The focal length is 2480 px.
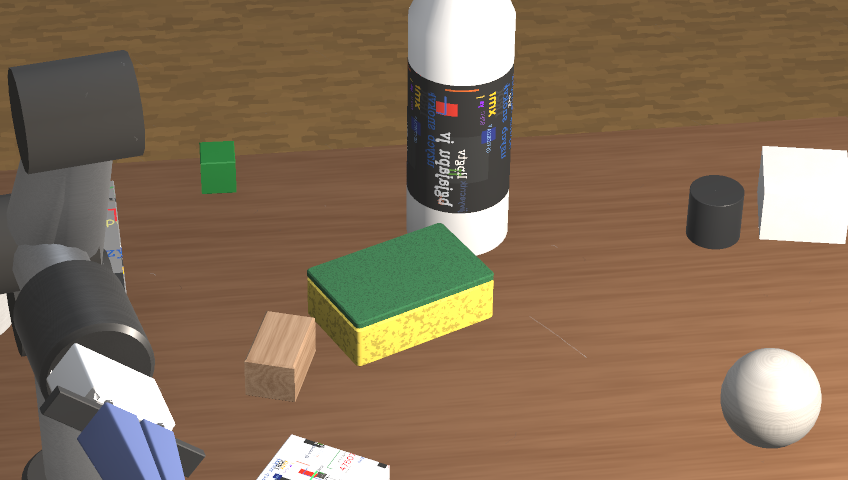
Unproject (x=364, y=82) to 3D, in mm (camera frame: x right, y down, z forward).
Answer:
(-80, -211, 3317)

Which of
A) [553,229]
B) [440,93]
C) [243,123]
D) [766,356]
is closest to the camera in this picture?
[766,356]

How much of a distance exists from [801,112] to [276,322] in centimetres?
168.8

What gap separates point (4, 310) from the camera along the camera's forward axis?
1.740 metres

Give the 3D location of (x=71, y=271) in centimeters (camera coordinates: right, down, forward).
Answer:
(-19.0, 1.7, 133.7)

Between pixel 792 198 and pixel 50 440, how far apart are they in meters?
0.598

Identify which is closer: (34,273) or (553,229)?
(34,273)

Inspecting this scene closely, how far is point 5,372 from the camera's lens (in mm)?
1712

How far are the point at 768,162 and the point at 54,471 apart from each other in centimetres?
60.9

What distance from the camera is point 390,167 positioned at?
1.918 metres

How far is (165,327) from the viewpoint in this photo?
69.07 inches

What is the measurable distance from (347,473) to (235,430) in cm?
11.0

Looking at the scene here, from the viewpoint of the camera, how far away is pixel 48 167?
1269 mm

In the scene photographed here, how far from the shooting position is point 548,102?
328.3 centimetres

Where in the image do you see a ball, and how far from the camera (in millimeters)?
[770,398], 1615 millimeters

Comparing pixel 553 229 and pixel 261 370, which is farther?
pixel 553 229

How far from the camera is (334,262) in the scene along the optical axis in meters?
1.751

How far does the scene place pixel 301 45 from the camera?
3.390 m
